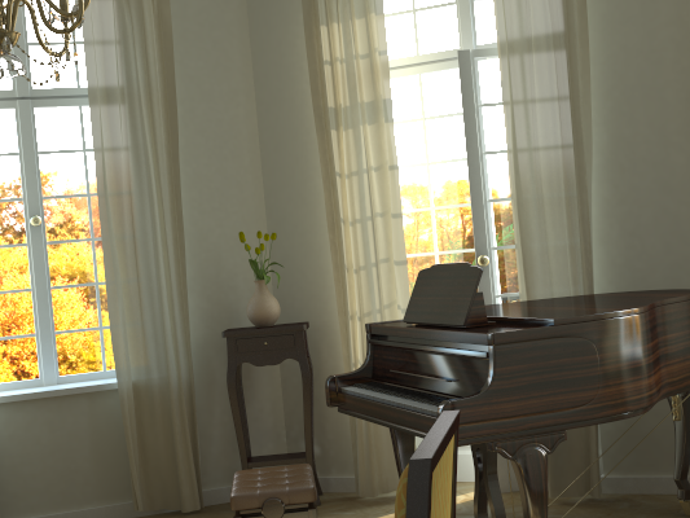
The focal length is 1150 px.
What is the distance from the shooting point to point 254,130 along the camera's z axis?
7567 millimetres

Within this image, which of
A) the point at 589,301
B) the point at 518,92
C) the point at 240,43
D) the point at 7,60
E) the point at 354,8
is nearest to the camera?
the point at 7,60

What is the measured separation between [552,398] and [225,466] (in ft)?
10.9

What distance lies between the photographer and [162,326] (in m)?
7.13

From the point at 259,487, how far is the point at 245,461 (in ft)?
7.26

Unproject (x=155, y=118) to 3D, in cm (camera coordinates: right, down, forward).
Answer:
(-117, -87, 717)

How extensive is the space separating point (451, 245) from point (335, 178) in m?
0.86

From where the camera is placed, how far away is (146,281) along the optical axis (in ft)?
23.4

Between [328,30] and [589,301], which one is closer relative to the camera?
[589,301]

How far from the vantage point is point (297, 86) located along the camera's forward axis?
24.4 ft

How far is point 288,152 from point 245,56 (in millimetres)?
699

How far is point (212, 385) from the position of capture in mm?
7434

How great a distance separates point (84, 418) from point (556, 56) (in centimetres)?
360

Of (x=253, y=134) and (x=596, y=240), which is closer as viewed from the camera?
(x=596, y=240)

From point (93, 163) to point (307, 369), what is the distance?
77.8 inches

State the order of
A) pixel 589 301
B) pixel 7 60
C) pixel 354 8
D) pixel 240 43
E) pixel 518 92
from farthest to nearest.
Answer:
pixel 240 43
pixel 354 8
pixel 518 92
pixel 589 301
pixel 7 60

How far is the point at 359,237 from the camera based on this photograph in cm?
707

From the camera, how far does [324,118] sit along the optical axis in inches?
283

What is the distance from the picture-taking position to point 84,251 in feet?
24.6

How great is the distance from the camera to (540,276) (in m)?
6.53

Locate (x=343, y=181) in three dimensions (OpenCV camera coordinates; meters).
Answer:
(-0.01, -0.48, 7.13)

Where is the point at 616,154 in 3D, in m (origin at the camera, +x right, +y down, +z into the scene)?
(1.56, -0.60, 6.54)

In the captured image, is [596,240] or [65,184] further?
[65,184]
